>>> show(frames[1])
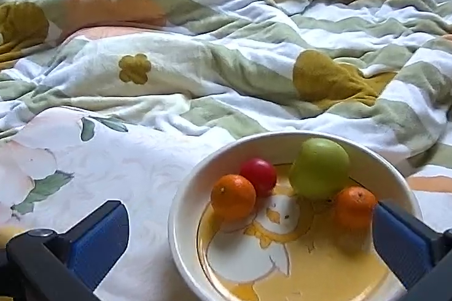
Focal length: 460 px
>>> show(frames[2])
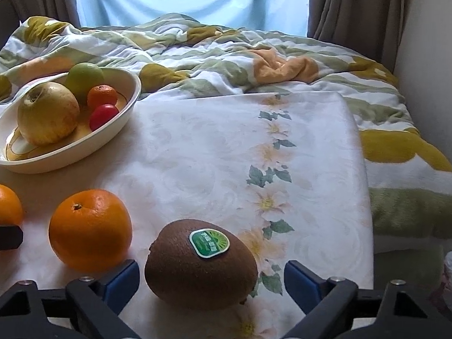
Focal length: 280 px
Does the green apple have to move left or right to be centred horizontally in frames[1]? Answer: Left.
